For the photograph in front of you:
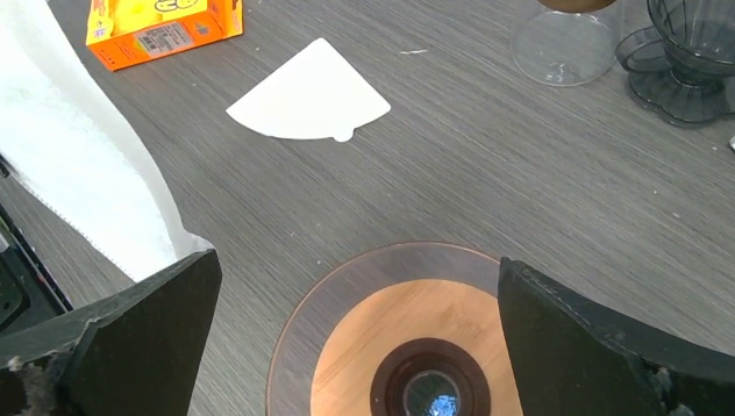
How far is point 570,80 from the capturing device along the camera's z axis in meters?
0.42

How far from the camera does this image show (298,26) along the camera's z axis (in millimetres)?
510

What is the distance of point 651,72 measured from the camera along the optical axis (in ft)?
1.18

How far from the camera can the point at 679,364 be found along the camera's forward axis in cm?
7.1

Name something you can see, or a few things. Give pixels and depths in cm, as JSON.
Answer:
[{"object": "held filter", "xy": [21, 104], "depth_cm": 12.6}]

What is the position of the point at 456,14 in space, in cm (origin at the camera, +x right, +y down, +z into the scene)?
(8.4, -18.3, 47.5)

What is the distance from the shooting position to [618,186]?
378 millimetres

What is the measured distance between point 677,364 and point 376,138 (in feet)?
1.24

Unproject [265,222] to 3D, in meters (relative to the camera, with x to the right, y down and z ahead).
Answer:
(-0.086, 0.012, 0.425)

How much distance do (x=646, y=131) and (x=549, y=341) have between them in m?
0.35

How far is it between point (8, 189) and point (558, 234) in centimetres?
51.9

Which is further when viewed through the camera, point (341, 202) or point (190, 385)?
point (341, 202)

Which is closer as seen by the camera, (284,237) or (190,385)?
(190,385)

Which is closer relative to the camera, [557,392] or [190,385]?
[557,392]

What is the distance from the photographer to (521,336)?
12.6 centimetres

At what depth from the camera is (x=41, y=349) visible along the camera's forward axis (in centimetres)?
7.6

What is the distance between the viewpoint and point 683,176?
37.2cm

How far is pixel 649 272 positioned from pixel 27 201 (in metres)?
0.55
